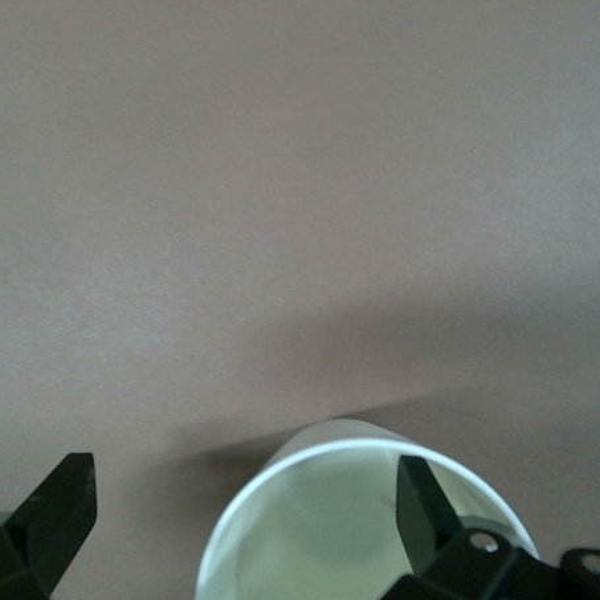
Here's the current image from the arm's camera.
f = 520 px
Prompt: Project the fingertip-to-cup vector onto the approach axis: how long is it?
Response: 2.3 centimetres

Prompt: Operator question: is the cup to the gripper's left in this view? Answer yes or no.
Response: no

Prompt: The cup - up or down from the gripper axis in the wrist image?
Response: down

